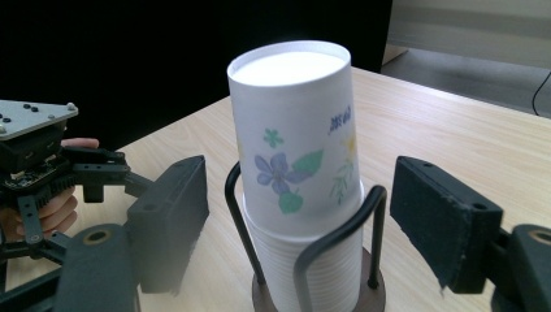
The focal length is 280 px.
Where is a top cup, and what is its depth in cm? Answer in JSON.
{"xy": [290, 78], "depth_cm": 10.5}
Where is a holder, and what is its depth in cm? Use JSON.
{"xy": [372, 299], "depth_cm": 21.2}
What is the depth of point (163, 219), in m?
0.066
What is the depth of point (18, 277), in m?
0.297
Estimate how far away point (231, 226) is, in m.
0.302
